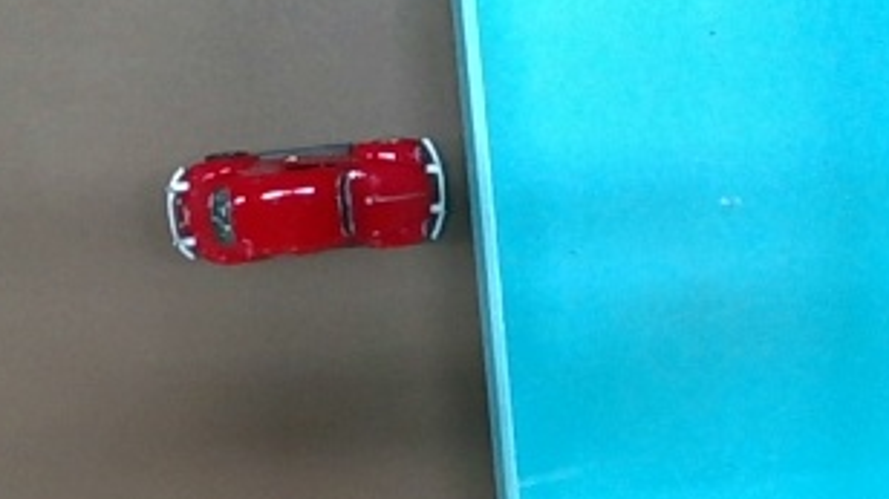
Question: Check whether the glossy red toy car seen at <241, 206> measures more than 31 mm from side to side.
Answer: Yes.

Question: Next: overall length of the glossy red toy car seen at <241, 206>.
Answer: That's around 118 mm.

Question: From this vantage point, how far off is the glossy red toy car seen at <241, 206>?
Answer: It's 451 mm away.

